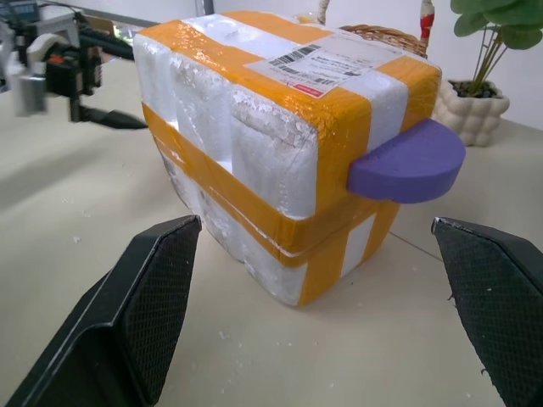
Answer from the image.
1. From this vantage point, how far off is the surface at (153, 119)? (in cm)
Its depth is about 34.1 cm.
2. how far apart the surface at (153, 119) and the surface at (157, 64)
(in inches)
2.7 in
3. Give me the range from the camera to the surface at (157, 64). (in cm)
28.5 cm or so.
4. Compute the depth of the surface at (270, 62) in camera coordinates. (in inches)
9.6 in, roughly.
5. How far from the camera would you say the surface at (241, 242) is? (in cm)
I'd say 32.3 cm.
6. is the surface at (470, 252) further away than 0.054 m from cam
yes
